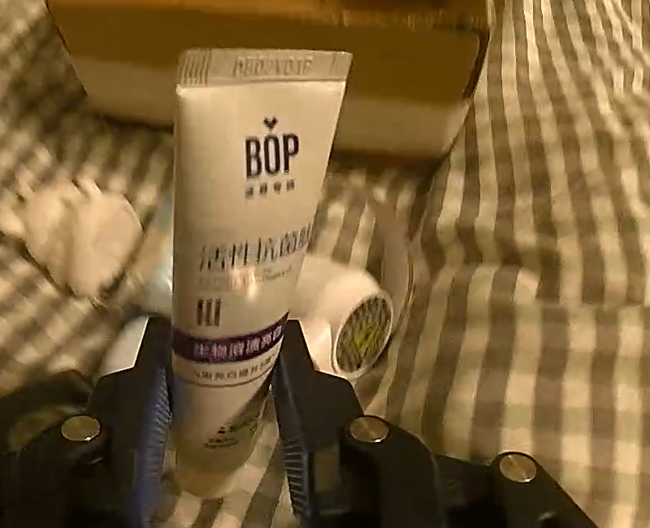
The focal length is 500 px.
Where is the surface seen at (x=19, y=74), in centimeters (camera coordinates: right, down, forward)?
(-20.9, -13.0, 28.3)

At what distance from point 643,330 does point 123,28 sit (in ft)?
0.839

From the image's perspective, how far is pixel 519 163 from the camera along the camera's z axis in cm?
23.9

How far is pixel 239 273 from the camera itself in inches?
3.31

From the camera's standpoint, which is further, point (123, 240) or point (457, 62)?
point (123, 240)

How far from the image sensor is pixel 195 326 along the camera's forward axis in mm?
90

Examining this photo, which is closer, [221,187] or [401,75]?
[221,187]

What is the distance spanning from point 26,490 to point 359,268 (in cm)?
21.0

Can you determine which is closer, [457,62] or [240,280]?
[240,280]

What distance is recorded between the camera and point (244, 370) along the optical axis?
3.91 inches

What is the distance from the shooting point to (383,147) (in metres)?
0.269

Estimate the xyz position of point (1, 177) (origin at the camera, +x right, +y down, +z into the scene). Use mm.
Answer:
(-178, -45, 234)

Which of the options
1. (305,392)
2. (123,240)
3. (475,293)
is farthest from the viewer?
(123,240)

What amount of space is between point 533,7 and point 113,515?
0.377 m

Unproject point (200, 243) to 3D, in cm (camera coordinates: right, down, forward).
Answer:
(-2.0, -0.3, 7.9)

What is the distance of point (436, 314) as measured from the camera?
0.619 ft

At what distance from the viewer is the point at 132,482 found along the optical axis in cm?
6.7

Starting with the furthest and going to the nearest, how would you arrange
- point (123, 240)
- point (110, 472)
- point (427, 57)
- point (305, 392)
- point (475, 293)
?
point (123, 240) > point (427, 57) > point (475, 293) > point (305, 392) > point (110, 472)

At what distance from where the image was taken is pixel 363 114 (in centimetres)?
24.4

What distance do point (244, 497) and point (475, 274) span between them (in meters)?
0.120

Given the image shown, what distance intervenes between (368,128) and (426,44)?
0.064 meters

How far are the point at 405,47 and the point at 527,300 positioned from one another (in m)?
0.117

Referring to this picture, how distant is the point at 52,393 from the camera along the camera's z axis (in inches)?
5.96
